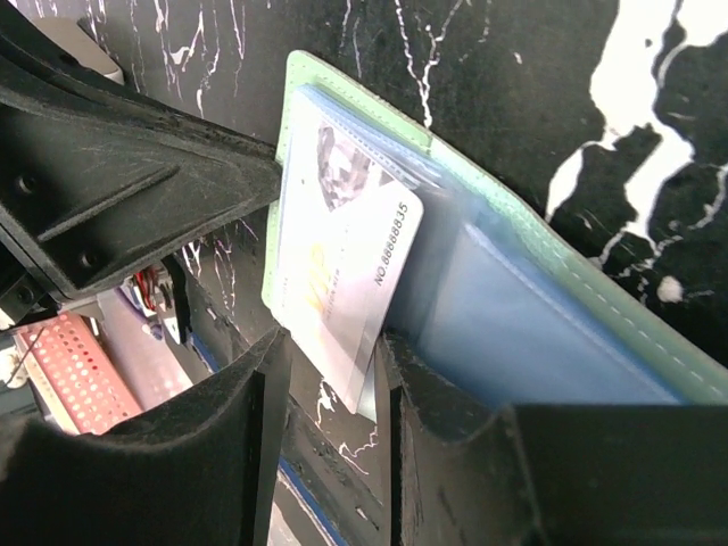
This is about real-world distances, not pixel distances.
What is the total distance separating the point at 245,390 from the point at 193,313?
10.22 inches

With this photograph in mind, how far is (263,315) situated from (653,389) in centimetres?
17.5

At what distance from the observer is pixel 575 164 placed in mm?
93

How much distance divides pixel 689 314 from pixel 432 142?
0.063 m

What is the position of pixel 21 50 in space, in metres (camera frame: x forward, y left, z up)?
(0.148, 0.105, 0.068)

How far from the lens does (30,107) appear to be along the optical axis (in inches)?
5.39

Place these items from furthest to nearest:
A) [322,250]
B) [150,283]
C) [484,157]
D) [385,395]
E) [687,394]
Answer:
[150,283] → [322,250] → [385,395] → [484,157] → [687,394]

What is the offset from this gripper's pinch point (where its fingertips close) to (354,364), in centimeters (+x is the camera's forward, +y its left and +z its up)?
(0.6, -0.7, -1.0)

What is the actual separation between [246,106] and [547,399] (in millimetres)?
145

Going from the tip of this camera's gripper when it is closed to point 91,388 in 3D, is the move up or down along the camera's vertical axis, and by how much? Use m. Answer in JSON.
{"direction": "down", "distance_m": 0.146}

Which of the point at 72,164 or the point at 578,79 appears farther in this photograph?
the point at 72,164

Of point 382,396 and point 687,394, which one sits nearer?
point 687,394

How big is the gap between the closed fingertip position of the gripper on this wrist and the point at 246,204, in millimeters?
55

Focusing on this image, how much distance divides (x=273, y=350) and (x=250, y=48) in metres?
0.107

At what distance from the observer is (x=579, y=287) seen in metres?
0.096

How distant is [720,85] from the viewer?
72mm

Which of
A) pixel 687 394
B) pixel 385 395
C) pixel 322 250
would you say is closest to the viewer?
pixel 687 394

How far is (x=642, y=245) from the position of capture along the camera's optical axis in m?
0.088

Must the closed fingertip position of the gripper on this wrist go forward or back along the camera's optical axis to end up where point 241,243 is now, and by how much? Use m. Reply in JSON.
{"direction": "forward", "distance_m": 0.077}

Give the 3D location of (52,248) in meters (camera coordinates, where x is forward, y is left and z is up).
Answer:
(0.157, 0.101, 0.008)

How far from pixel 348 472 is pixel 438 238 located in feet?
0.471

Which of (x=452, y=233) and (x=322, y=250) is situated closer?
(x=452, y=233)

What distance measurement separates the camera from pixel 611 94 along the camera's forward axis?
0.276 feet

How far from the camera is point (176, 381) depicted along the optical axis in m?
0.438

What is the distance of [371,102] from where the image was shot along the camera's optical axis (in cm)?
12.8

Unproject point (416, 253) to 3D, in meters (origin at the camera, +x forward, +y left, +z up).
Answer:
(0.122, -0.013, 0.005)

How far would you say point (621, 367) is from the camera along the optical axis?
90mm
